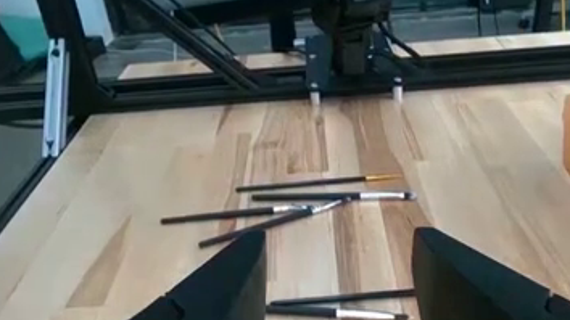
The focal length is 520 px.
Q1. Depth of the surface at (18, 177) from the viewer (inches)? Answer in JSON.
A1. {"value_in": 24}

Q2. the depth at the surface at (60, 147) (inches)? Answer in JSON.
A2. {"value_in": 25}

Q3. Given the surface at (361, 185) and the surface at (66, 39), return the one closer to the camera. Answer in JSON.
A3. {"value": "surface at (361, 185)"}

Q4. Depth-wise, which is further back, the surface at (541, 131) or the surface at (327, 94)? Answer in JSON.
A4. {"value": "surface at (327, 94)"}

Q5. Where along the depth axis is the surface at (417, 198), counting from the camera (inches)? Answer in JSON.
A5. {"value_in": 19}

